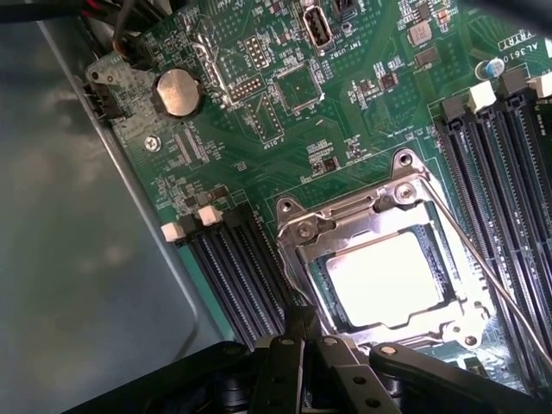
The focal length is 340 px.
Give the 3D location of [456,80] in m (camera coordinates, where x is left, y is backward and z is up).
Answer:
(-0.072, -0.134, 0.052)

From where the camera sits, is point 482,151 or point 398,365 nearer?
point 398,365

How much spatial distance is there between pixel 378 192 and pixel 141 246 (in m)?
0.11

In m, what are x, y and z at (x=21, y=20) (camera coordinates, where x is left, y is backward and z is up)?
(0.084, -0.110, 0.063)

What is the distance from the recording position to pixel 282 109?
148 mm

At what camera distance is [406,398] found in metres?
0.09

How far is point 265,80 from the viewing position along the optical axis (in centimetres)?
14.6

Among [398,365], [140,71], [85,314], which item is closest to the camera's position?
[398,365]

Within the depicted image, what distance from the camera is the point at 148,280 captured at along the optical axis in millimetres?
154

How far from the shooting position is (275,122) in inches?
5.93

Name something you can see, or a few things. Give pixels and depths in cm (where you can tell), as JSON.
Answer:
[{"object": "thin wire lever", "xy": [492, 276]}, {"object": "green motherboard", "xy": [260, 129], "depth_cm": 15.3}, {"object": "cpu", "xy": [388, 279], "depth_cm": 15.4}]

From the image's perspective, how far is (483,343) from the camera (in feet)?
0.53

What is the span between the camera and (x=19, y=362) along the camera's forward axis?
0.305ft

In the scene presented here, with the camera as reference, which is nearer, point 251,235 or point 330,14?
point 330,14

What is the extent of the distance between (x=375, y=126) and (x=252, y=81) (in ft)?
0.18

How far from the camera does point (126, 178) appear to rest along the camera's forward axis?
6.49 inches
